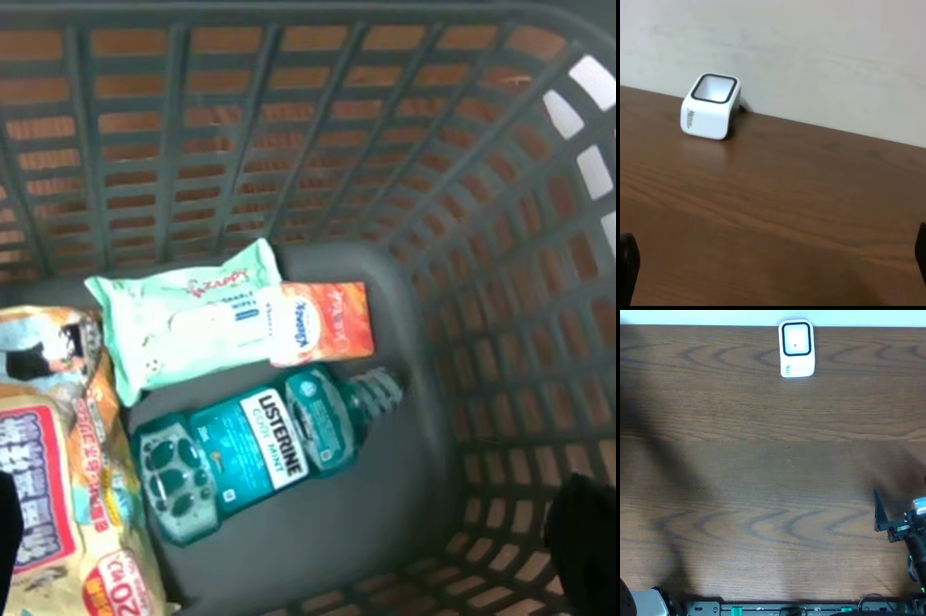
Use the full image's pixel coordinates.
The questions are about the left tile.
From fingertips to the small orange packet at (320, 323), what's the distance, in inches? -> Roughly 11.0 in.
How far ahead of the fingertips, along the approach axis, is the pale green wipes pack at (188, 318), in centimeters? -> Roughly 24.7 cm.
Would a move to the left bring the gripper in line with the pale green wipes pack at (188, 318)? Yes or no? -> Yes.
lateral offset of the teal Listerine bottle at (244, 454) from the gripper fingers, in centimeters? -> Left 2.3 cm.
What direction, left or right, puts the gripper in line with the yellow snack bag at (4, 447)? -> Left.
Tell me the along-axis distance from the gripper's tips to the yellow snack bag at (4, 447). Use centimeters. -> Roughly 16.0 cm.
